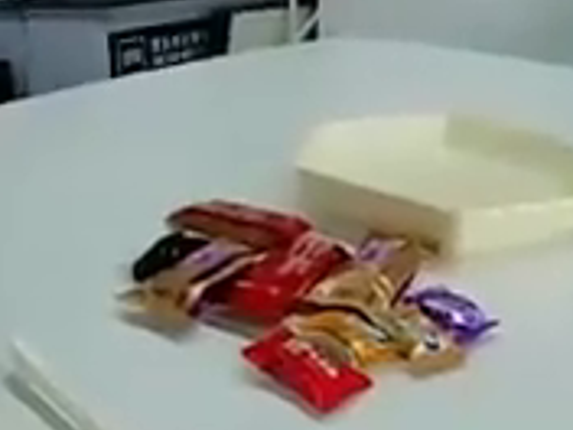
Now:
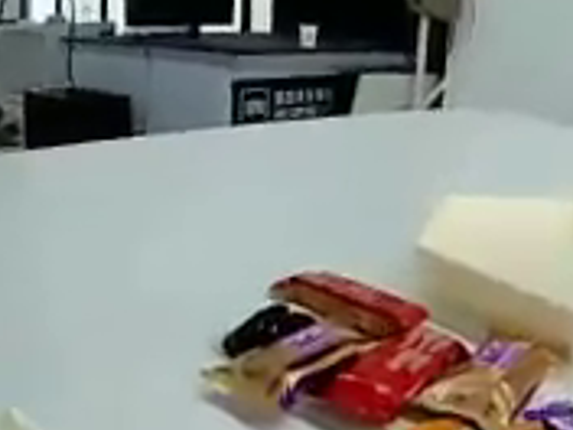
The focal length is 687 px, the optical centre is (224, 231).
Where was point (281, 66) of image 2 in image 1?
[155, 14]
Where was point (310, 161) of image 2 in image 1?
[190, 102]
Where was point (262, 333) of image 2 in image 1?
[165, 258]
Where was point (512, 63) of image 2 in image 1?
out of view
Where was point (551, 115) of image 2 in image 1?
[427, 36]
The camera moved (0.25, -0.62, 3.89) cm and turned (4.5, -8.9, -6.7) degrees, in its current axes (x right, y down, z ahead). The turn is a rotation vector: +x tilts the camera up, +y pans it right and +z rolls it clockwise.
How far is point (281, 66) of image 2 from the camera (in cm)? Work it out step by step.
Match in image 1: (155, 14)
Lens distortion: too large to triangulate
Depth by eye ≈ 234.6 cm
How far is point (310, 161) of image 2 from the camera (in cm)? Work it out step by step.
Match in image 1: (190, 102)
Lens distortion: small
With the camera's turn undone = (190, 102) rotated by (-4.5, 8.9, 6.7) degrees = (309, 160)
Shift in x = 309 − 310 = -1 px, too small to triangulate
Depth by eye ≈ 70.1 cm
